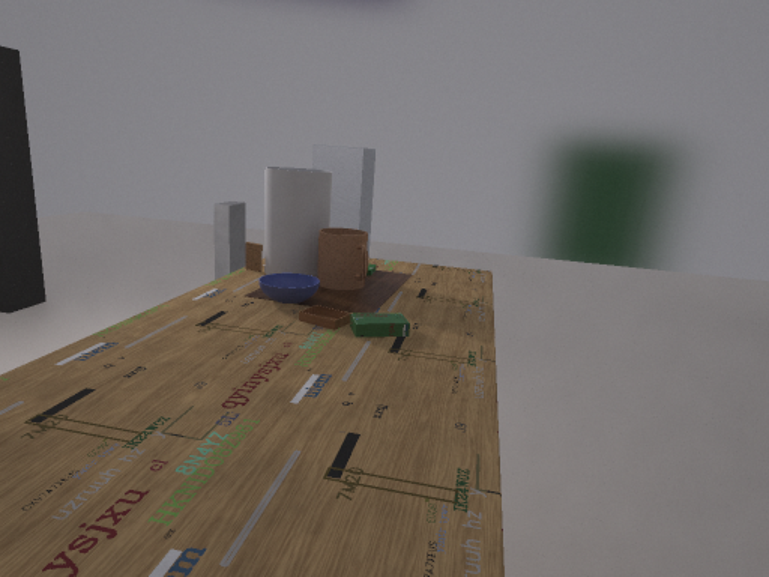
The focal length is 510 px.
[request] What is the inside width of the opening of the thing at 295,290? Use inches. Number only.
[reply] 4
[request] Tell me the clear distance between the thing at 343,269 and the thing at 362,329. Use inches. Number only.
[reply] 7
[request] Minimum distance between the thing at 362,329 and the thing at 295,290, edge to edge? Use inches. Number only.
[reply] 4
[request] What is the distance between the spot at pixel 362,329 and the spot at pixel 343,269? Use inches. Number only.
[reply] 10
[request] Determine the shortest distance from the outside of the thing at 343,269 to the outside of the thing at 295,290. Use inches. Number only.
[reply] 2
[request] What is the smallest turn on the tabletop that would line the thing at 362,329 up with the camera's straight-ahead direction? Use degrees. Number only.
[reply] 76
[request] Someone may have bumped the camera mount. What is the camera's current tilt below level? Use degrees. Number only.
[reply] 15
